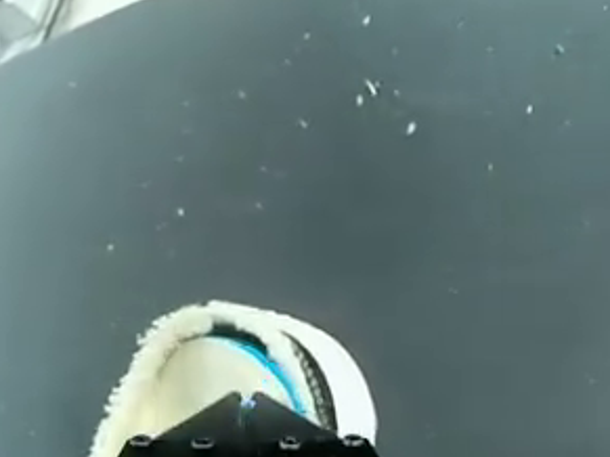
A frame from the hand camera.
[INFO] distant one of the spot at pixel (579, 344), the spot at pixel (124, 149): The spot at pixel (124, 149)
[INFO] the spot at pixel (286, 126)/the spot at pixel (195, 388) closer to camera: The spot at pixel (195, 388)
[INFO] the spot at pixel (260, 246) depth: 6.7 inches
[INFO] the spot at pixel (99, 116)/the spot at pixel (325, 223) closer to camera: The spot at pixel (325, 223)
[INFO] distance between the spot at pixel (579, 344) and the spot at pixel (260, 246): 4.9 inches
